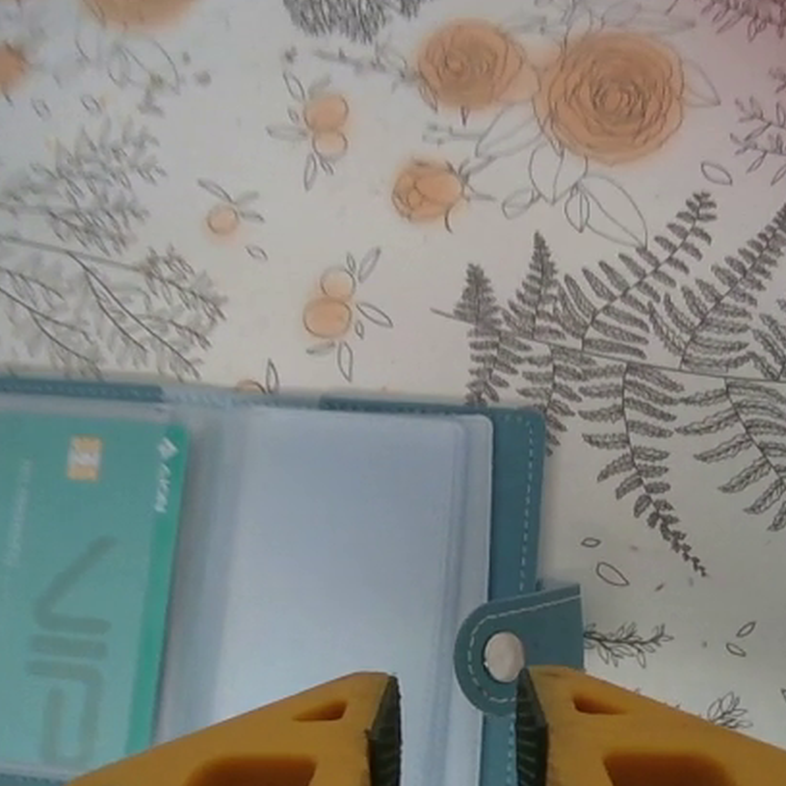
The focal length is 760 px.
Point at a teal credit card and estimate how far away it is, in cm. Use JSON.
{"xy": [49, 669], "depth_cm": 18.9}
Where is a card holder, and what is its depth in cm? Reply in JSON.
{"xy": [476, 457], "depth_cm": 18.9}
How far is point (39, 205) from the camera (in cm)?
21.9
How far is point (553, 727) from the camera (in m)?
0.075
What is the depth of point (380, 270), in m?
0.206
